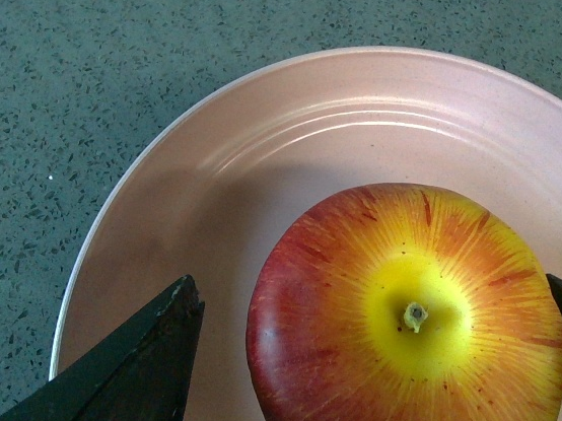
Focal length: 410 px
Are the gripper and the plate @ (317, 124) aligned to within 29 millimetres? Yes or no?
yes

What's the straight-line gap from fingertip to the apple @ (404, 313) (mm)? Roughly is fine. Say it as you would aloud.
twenty-seven millimetres

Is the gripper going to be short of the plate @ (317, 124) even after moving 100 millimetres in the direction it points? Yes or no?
no

